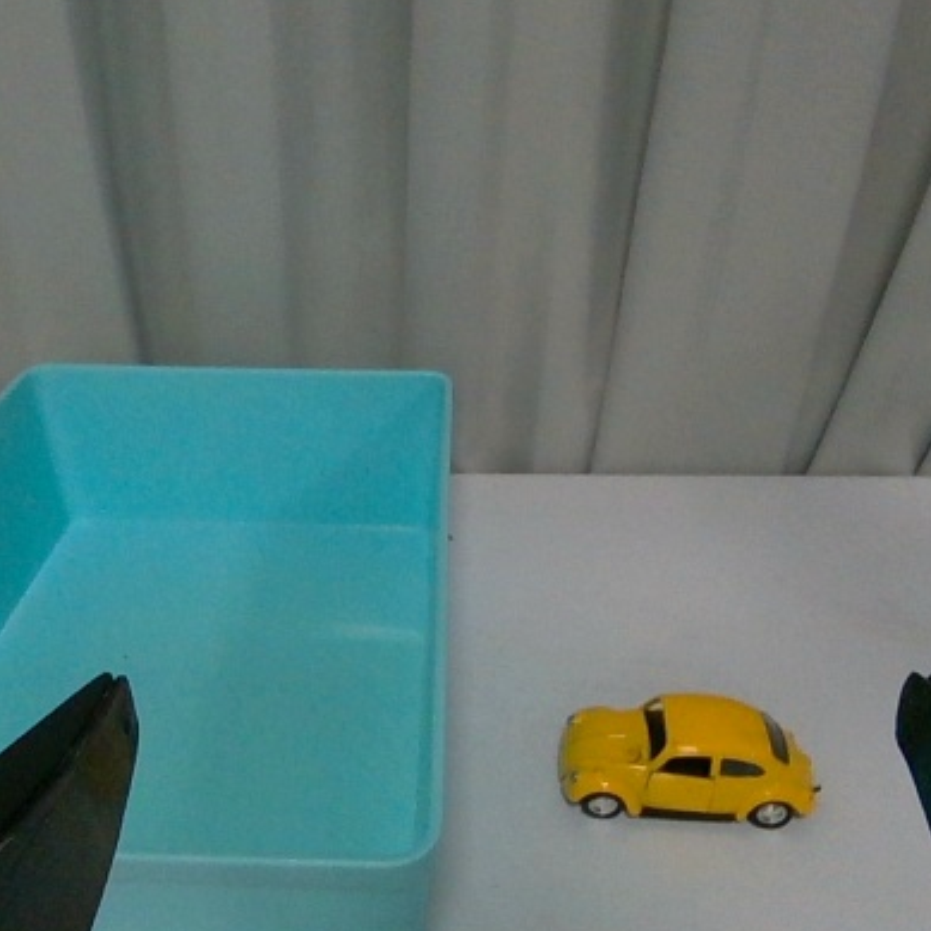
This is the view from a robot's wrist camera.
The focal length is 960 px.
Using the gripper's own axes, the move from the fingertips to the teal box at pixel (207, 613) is 121 mm to the left, 247 mm down and 329 mm forward.
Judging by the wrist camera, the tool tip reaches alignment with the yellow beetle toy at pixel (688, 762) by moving down.
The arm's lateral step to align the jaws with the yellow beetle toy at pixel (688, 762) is 100 mm to the right.
